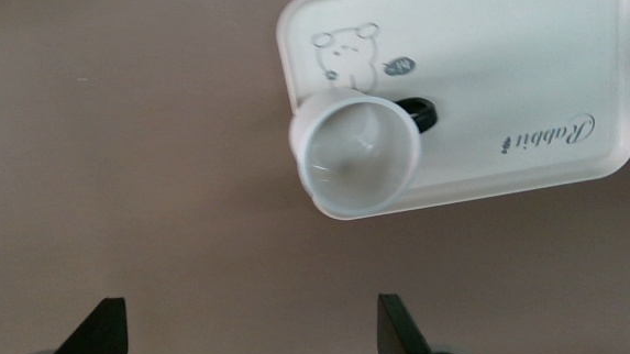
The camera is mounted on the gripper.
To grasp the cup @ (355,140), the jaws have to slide right.
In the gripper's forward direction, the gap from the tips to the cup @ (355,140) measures 25.4cm.
